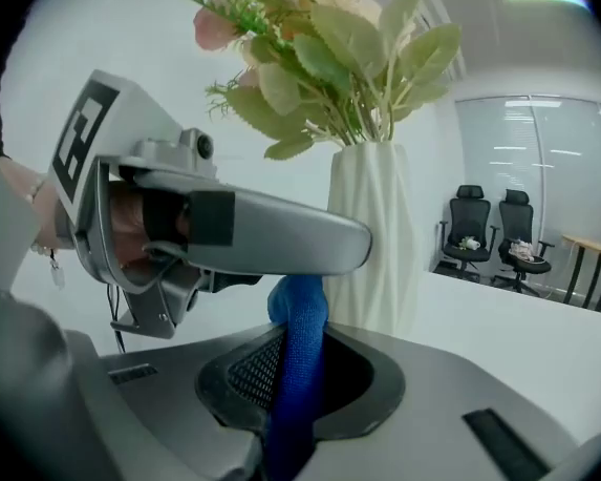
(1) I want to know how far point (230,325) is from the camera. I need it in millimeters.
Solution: Roughly 350mm.
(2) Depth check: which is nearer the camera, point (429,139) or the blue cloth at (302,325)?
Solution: The blue cloth at (302,325) sits closer.
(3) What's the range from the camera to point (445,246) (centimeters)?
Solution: 137.4cm.
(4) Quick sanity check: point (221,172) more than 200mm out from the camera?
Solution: Yes.
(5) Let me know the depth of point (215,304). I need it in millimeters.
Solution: 330mm.
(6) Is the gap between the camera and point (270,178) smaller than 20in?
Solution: Yes.
